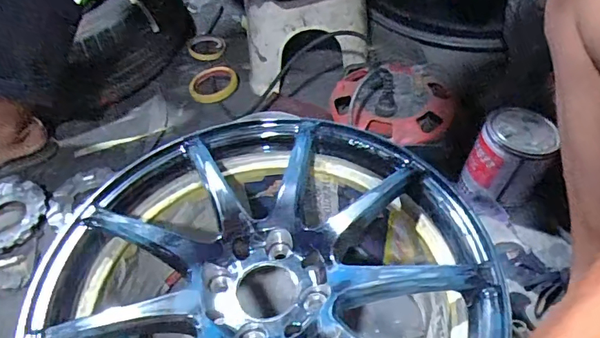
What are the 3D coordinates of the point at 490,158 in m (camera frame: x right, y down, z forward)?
(0.274, -0.014, 0.667)

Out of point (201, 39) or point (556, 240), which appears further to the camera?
point (201, 39)

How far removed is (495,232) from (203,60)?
2.038ft

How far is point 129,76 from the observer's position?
0.814 m

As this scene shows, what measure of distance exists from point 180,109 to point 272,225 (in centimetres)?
45.6

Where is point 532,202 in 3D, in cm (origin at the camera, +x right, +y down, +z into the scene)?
(35.6, 5.1, 71.0)

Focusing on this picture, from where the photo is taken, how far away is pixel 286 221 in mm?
484

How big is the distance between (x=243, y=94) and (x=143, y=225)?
46.3 cm

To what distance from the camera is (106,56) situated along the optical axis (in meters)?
0.779

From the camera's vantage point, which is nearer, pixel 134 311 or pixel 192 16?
pixel 134 311

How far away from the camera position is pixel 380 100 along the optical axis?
726 millimetres

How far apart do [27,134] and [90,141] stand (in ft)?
0.314

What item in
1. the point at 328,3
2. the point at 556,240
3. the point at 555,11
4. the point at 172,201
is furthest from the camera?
the point at 328,3

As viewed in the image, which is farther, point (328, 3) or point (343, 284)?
point (328, 3)

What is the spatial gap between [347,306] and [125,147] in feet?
1.762

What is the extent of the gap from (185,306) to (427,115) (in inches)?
19.44

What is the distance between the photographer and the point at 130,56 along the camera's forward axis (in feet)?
2.622

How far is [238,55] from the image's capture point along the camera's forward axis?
0.945m

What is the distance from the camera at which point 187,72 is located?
89.4cm

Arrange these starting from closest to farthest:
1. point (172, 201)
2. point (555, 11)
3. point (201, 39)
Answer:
point (555, 11) → point (172, 201) → point (201, 39)

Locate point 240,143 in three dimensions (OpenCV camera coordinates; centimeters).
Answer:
(-7.3, -3.1, 56.6)

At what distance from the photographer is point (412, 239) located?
541 mm

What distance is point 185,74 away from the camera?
890 mm
